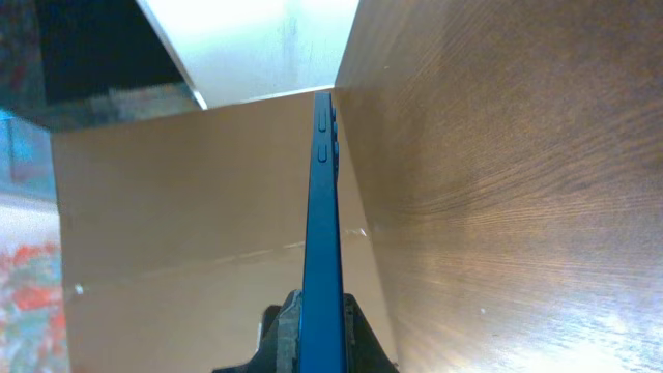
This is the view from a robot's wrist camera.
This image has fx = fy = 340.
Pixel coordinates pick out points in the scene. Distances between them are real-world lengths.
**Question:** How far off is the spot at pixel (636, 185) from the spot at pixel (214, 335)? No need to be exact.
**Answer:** 848 mm

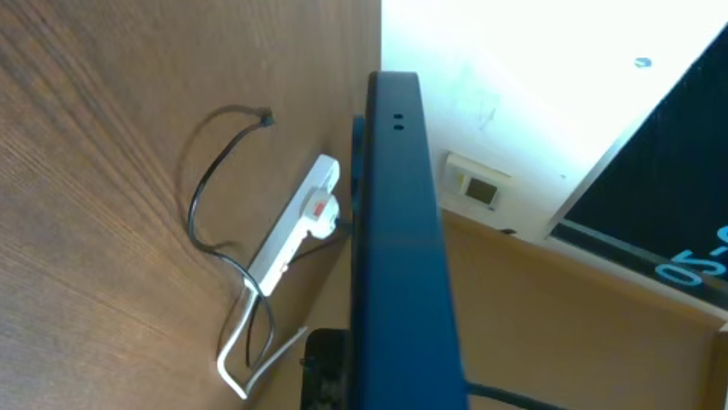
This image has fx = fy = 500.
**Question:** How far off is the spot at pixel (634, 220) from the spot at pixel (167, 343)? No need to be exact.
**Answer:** 790 mm

